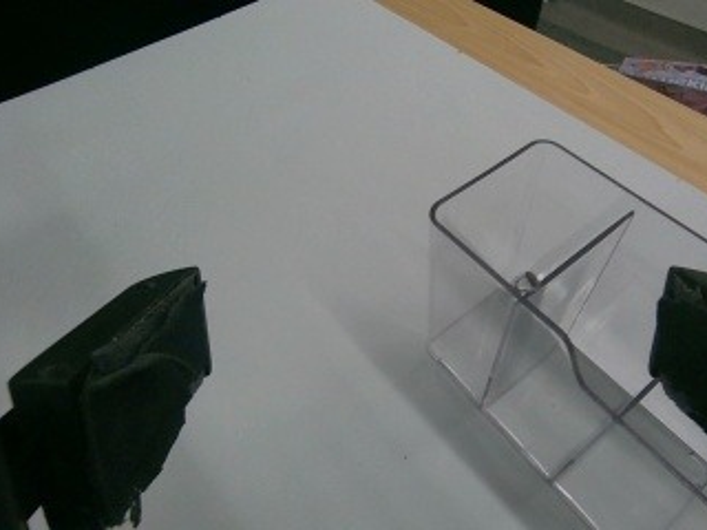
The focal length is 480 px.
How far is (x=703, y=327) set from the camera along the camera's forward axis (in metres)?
0.07

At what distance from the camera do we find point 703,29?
137.8 centimetres

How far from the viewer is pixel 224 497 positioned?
21.3 cm

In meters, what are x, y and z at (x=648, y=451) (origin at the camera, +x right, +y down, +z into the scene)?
(0.128, 0.081, 0.199)

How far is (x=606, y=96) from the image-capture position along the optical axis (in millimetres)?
375

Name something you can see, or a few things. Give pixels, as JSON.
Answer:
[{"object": "clear box", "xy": [566, 341]}]

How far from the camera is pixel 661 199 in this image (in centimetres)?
28.3

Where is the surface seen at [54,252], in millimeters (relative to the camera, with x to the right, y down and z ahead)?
(-184, -8, 307)

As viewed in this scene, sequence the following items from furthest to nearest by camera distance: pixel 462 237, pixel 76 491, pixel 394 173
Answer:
pixel 394 173 > pixel 462 237 > pixel 76 491

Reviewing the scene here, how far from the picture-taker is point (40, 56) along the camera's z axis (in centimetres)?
71.5

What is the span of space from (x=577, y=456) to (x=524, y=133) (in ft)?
0.71

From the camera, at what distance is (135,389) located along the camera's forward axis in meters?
0.07

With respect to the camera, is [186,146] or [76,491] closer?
[76,491]

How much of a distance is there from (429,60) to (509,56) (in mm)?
85

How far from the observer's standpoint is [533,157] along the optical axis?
180mm

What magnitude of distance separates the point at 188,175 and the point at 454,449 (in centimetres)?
24.6

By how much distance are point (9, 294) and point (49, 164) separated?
111 mm

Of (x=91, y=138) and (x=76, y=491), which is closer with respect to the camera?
(x=76, y=491)
